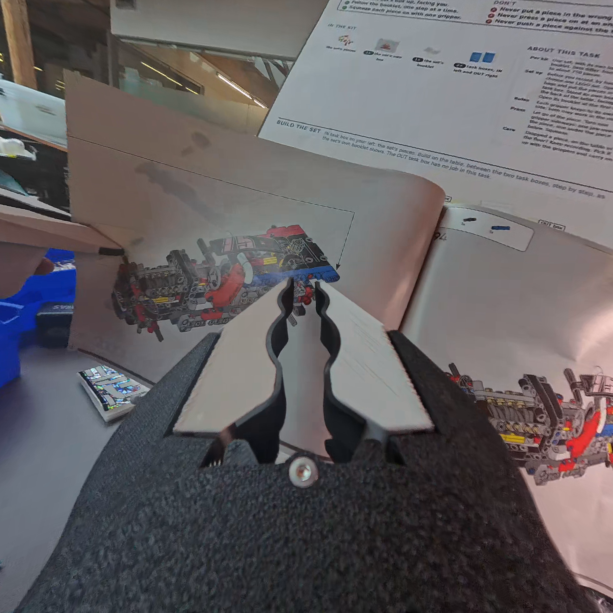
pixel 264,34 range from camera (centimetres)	326.4
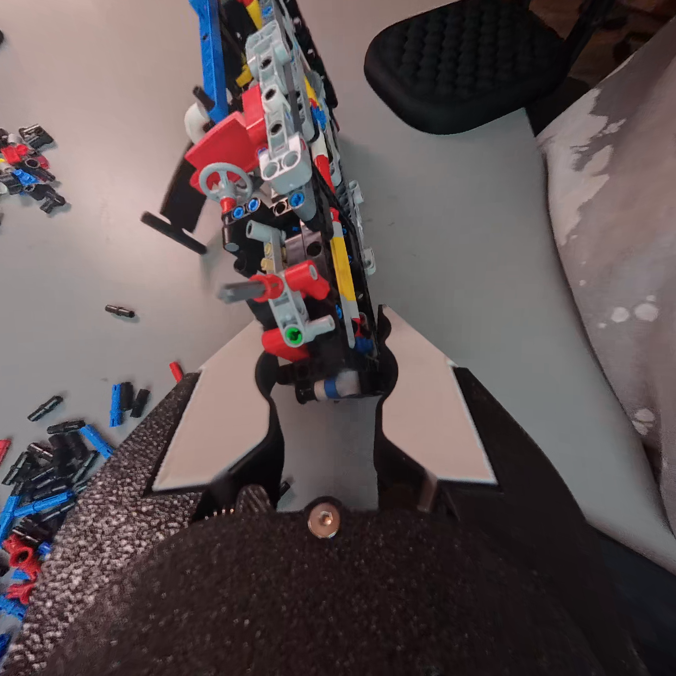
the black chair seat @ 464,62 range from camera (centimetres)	24.1
